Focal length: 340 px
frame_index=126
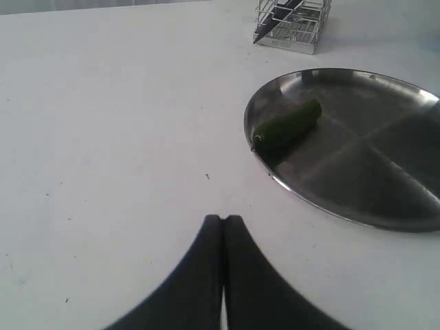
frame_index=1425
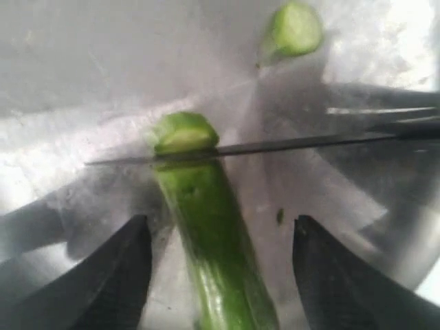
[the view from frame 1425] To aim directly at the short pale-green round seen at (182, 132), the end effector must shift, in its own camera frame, up.
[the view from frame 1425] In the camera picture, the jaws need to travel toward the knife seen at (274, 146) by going up.
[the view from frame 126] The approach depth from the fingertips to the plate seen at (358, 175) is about 196 mm.
